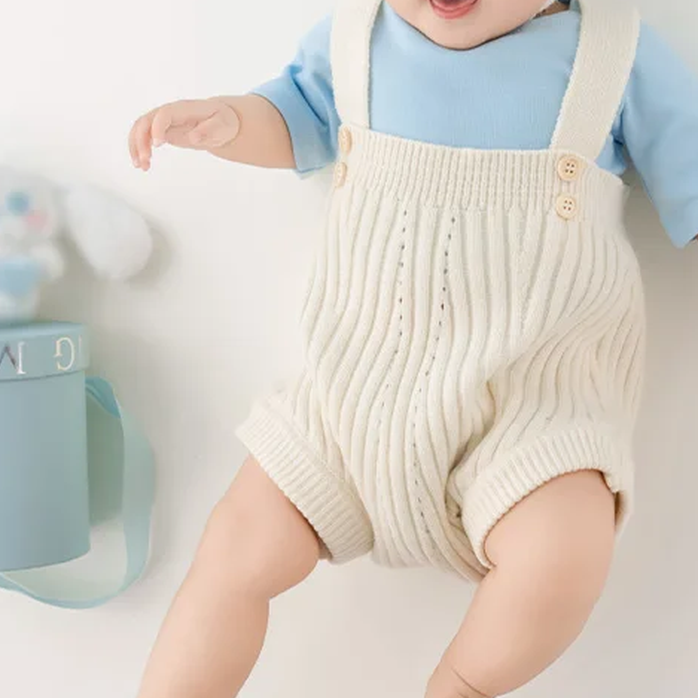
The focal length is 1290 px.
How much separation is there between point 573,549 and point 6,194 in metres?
0.59

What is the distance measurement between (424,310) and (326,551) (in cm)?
22

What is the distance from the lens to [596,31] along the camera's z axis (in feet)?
3.34

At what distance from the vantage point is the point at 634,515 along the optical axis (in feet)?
3.68

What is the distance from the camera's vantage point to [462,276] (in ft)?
3.31

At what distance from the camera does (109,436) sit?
125 centimetres

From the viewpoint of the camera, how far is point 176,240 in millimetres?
1209

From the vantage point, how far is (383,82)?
104 centimetres

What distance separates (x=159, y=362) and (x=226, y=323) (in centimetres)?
8

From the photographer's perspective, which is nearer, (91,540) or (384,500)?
(384,500)

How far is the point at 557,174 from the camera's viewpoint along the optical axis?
1.01 metres

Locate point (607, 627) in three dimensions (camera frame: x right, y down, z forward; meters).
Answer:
(0.22, 0.24, 1.13)

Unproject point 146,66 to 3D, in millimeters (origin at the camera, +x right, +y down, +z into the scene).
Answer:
(-191, -266, 1203)

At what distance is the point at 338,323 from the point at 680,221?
0.29 metres

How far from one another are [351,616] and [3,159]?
539 mm

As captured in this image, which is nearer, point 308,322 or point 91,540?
point 308,322

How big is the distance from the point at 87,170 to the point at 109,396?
22cm

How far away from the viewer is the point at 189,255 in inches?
47.5

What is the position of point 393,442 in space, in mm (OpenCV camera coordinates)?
(35, 72, 1013)

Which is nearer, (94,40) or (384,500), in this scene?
(384,500)

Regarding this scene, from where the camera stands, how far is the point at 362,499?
3.42 ft
